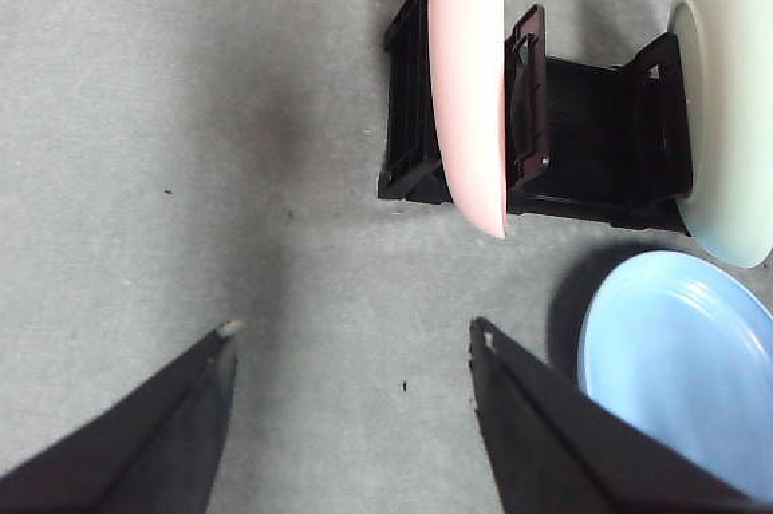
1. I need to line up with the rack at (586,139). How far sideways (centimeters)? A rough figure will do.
16 cm to the right
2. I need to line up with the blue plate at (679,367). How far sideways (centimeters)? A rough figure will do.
22 cm to the right
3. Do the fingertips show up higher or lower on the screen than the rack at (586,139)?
Lower
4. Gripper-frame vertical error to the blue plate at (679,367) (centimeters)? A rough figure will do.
18 cm down
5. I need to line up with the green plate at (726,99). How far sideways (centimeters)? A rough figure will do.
19 cm to the right
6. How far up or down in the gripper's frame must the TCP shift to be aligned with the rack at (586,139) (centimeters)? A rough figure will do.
5 cm down
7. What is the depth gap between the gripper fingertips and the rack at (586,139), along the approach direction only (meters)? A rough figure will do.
0.32 m
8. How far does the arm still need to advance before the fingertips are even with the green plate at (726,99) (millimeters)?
201 mm
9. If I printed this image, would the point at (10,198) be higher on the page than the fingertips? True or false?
True
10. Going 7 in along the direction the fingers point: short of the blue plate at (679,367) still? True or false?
True
